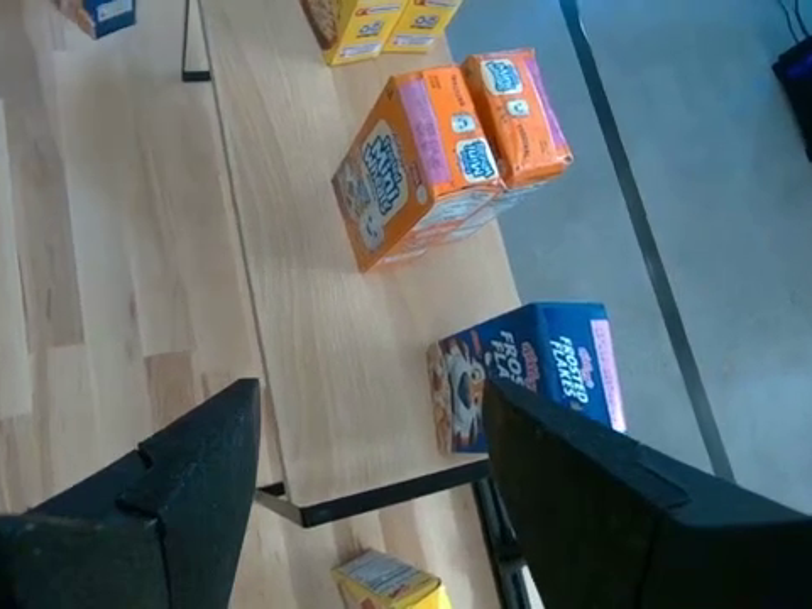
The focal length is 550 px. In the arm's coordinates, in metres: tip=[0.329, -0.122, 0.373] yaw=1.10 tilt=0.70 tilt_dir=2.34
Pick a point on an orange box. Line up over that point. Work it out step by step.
Orange box: at (415, 180)
Spot straight below the gripper: (217, 454)
Error right in the picture ≈ 0.069 m
Error up in the picture ≈ 0.127 m
Picture right, in the arm's axes = (cos(yaw), sin(yaw)) = (cos(1.10), sin(1.10)) = (0.454, 0.891)
Picture up, in the arm's axes = (-sin(yaw), cos(yaw)) = (-0.891, 0.454)
Move = error right × picture right + error up × picture up = 0.069 × (0.454, 0.891) + 0.127 × (-0.891, 0.454) = (-0.082, 0.119) m
Goal = tip + move = (0.329, -0.122) + (-0.082, 0.119) = (0.247, -0.003) m
Distance to move = √((-0.082)² + 0.119²) = 0.145 m
Lined up already (within 0.02 m)? 0.145 ≥ 0.02, so no
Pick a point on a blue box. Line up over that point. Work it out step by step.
Blue box: at (540, 347)
Spot straight below the gripper: (217, 454)
Error right in the picture ≈ 0.128 m
Error up in the picture ≈ 0.044 m
Picture right, in the arm's axes = (cos(yaw), sin(yaw)) = (cos(1.10), sin(1.10)) = (0.454, 0.891)
Picture up, in the arm's axes = (-sin(yaw), cos(yaw)) = (-0.891, 0.454)
Move = error right × picture right + error up × picture up = 0.128 × (0.454, 0.891) + 0.044 × (-0.891, 0.454) = (0.019, 0.134) m
Goal = tip + move = (0.329, -0.122) + (0.019, 0.134) = (0.348, 0.012) m
Distance to move = √(0.019² + 0.134²) = 0.135 m
Lined up already (within 0.02 m)? 0.135 ≥ 0.02, so no
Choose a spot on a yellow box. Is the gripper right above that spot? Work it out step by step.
Yellow box: at (381, 584)
Spot straight below the gripper: (217, 454)
Error right in the picture ≈ 0.115 m
Error up in the picture ≈ -0.092 m
Picture right, in the arm's axes = (cos(yaw), sin(yaw)) = (cos(1.10), sin(1.10)) = (0.454, 0.891)
Picture up, in the arm's axes = (-sin(yaw), cos(yaw)) = (-0.891, 0.454)
Move = error right × picture right + error up × picture up = 0.115 × (0.454, 0.891) + (-0.092) × (-0.891, 0.454) = (0.134, 0.061) m
Goal = tip + move = (0.329, -0.122) + (0.134, 0.061) = (0.463, -0.061) m
Distance to move = √(0.134² + 0.061²) = 0.147 m
Lined up (within 0.02 m)? 0.147 ≥ 0.02, so no
